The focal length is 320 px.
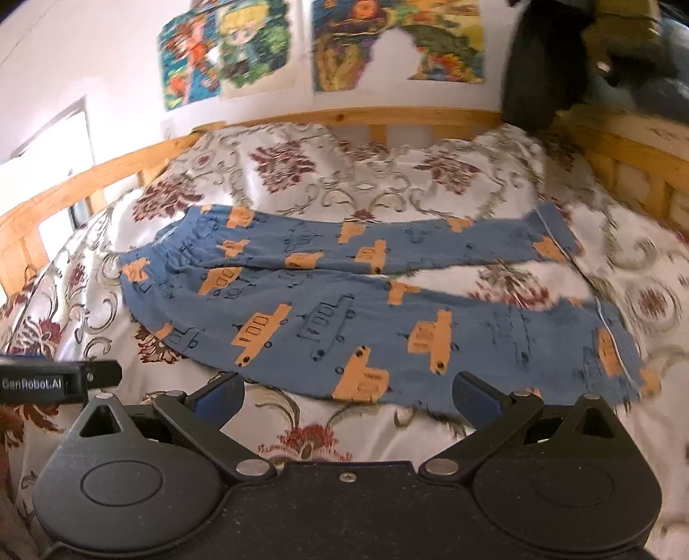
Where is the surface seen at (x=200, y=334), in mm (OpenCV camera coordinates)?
(-161, 40, 319)

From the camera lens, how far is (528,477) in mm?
47

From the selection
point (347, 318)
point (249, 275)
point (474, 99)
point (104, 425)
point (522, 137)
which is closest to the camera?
point (104, 425)

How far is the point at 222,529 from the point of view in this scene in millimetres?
38

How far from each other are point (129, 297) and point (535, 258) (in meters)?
0.559

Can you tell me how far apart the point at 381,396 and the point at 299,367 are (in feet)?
0.269

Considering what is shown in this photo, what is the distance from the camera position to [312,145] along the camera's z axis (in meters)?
0.739

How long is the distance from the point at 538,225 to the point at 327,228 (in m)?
0.364

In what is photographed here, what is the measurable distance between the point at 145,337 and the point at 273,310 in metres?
0.161

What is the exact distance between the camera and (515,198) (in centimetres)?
53.2

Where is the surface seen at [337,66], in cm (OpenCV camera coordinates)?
(-3.6, -69.8, 79.1)

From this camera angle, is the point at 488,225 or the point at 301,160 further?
the point at 301,160

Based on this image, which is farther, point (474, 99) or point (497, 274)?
point (474, 99)

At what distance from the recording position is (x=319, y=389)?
0.263 meters

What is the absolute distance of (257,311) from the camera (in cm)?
35.7

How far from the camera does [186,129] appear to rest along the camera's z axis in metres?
0.925

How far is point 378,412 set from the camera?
23.5 centimetres

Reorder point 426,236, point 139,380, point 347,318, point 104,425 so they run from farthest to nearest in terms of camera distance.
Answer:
point 426,236, point 347,318, point 139,380, point 104,425

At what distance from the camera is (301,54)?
0.775 meters

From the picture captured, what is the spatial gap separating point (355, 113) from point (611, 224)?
735mm

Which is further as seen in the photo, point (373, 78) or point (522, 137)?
point (373, 78)

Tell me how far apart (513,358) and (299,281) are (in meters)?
0.270

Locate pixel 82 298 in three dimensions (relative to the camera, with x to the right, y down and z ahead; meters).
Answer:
(-0.328, 0.001, 0.294)
